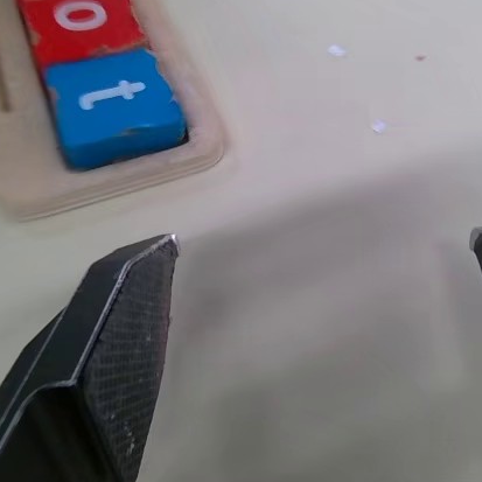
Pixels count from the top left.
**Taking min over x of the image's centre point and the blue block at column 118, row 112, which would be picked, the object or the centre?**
The object

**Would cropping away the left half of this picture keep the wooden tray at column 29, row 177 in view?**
No

